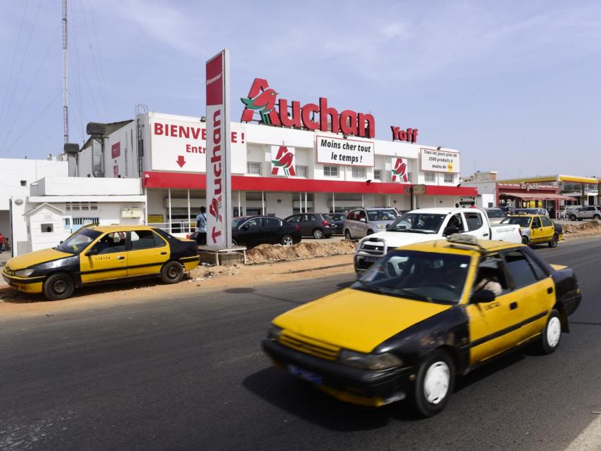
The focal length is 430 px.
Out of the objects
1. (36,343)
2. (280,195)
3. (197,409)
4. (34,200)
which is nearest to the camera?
(197,409)

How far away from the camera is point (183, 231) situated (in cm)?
2729

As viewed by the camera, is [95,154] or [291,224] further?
[95,154]

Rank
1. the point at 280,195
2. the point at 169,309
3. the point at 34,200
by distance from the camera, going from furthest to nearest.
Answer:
the point at 280,195 > the point at 34,200 > the point at 169,309

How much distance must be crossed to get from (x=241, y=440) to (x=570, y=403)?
300cm

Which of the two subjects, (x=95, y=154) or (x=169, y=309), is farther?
(x=95, y=154)

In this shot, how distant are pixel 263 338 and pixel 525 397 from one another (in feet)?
10.8

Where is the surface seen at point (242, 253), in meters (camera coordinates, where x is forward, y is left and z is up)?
(14.45, 1.93, -0.93)

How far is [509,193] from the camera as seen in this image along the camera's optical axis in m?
54.7

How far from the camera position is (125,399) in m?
4.17

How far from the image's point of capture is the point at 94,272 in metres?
9.86

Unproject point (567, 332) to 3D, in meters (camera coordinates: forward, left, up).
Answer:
(5.53, -3.44, -1.38)

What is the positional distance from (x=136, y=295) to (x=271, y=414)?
7.17 m

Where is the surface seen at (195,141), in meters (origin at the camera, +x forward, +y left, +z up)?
(27.45, 6.57, 5.30)

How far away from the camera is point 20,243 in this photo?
16208 mm

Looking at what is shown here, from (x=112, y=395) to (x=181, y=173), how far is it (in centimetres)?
2176

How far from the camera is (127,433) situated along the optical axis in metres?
3.54

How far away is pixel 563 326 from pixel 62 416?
568cm

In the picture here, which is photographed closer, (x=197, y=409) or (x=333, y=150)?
(x=197, y=409)

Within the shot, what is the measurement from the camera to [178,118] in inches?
1067

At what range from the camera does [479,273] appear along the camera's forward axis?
14.2 feet

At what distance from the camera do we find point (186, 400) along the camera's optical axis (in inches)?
161

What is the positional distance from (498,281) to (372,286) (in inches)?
51.4
